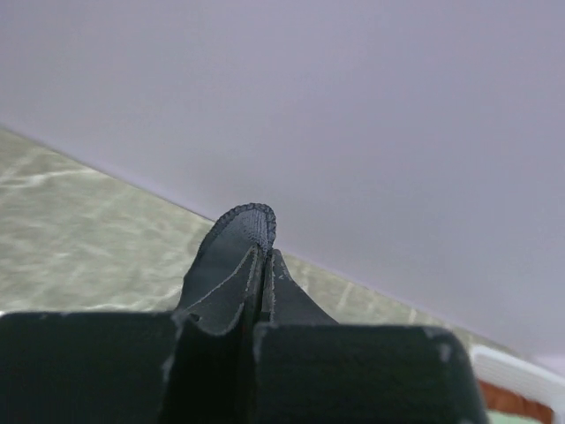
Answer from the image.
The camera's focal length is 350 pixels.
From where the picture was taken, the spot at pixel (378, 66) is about 26.5 cm away.
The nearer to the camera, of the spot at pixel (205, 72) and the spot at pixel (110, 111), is the spot at pixel (205, 72).
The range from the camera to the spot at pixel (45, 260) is 40.9 cm.
